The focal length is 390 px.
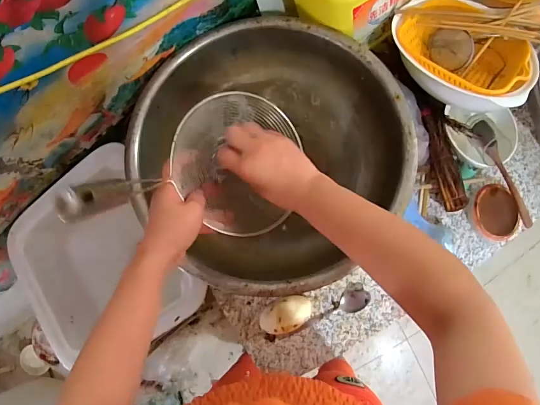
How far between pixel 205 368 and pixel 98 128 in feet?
3.27

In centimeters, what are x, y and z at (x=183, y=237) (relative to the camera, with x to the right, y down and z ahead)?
(-8.6, 3.4, 38.1)

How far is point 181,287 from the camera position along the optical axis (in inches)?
23.79

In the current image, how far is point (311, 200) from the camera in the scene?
0.41 meters

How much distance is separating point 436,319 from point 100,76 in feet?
1.71

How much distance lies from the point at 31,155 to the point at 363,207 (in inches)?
20.34

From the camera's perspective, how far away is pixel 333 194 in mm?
402

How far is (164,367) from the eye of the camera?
119.2cm

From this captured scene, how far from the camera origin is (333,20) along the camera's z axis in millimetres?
556

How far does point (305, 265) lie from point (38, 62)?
456 mm

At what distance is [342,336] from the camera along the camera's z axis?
600 millimetres

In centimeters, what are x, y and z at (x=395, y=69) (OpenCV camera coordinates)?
(21.5, -22.9, 61.2)

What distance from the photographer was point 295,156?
0.42m

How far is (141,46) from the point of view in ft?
1.70

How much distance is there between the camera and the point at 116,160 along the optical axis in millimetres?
644

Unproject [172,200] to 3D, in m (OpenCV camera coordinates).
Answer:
(-0.098, -0.003, 0.388)

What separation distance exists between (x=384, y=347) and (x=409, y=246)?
1.03 metres
